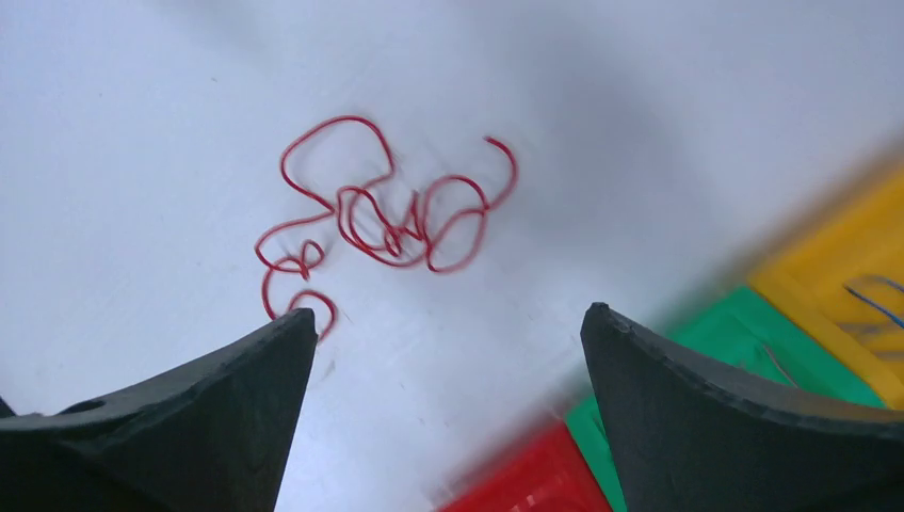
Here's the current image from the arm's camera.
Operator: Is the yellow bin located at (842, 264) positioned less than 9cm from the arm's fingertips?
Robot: no
